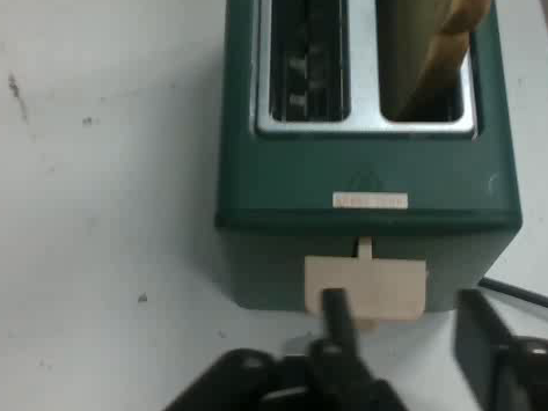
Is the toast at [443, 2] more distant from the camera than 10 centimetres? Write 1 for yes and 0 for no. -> 1
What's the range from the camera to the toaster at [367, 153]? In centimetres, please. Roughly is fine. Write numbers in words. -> twenty-nine centimetres
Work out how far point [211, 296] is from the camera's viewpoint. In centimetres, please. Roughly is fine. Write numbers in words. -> forty-four centimetres
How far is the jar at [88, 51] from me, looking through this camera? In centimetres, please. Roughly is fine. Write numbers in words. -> jar not visible
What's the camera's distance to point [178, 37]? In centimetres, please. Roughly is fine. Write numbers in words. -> fifty-one centimetres
